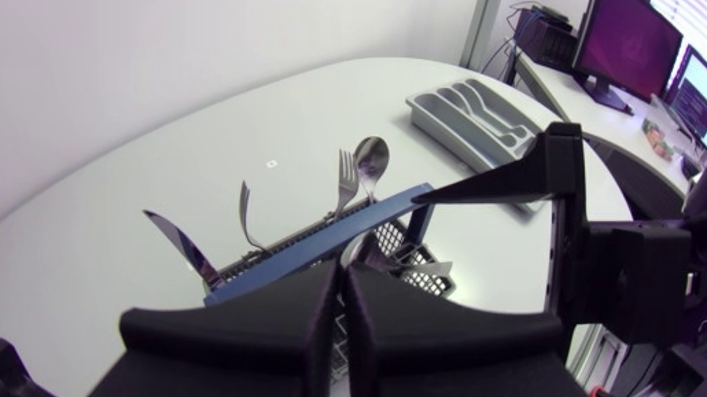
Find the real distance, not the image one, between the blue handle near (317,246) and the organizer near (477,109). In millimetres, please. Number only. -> 676
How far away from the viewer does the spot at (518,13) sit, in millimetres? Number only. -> 1257
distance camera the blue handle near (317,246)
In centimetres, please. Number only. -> 20.9
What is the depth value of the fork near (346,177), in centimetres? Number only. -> 33.8
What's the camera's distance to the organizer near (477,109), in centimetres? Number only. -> 73.1
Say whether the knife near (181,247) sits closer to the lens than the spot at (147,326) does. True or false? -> False
